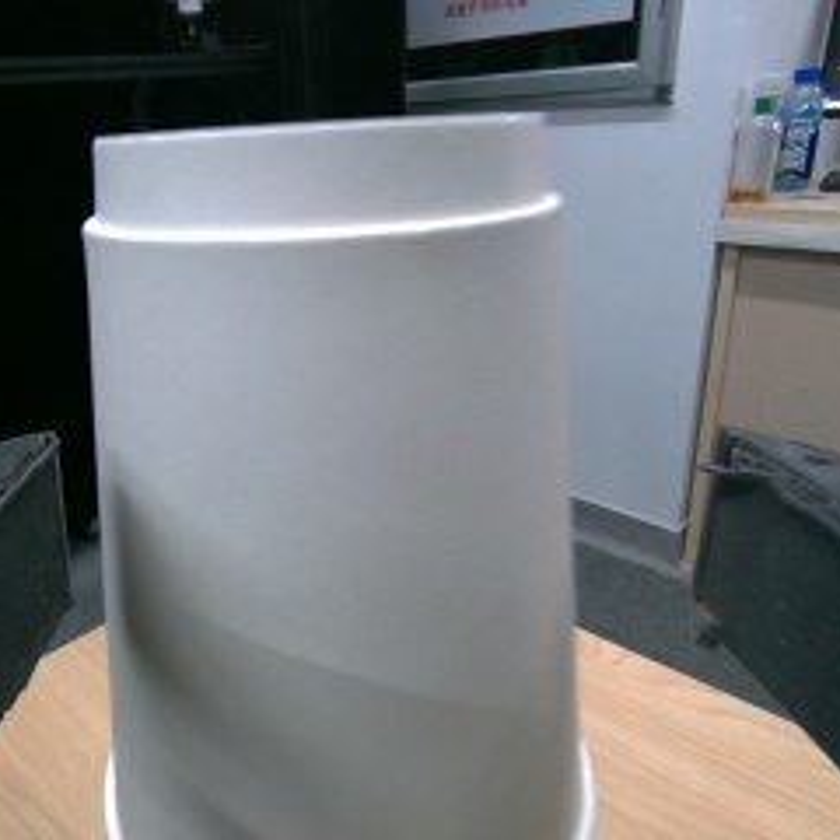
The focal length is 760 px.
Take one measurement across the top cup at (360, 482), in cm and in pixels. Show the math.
Real size ≈ 6.0 cm
Endpoints: (98, 493), (566, 475)
Size in the image = √((566 − 98)² + (493 − 475)²) = 468 px
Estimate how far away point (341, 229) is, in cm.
7.7
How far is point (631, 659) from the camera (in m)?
0.514
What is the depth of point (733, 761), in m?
0.432
